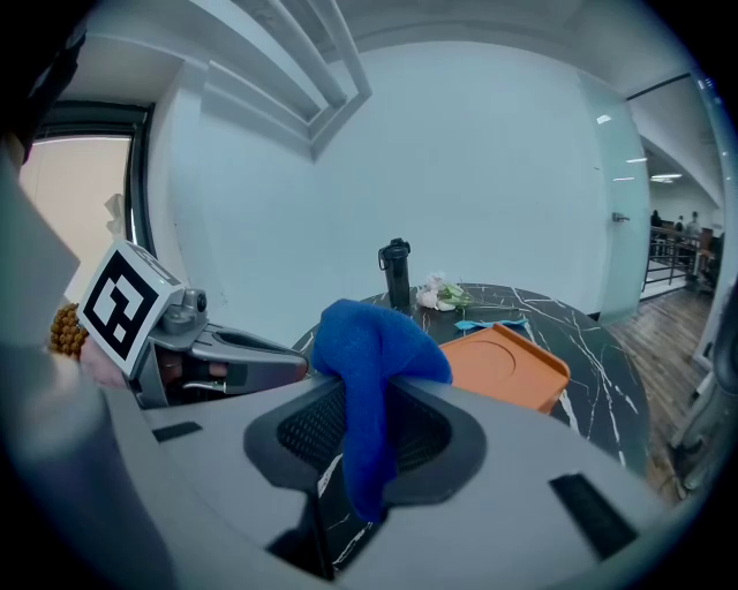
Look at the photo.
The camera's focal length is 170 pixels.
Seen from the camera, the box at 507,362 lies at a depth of 17.9 centimeters.
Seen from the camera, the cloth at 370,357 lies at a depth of 10.3 centimeters.
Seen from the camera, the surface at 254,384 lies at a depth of 10.8 centimeters.
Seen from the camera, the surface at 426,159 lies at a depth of 91.0 centimeters.
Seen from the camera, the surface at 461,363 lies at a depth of 20.0 centimeters.
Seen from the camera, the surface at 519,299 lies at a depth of 45.2 centimeters.
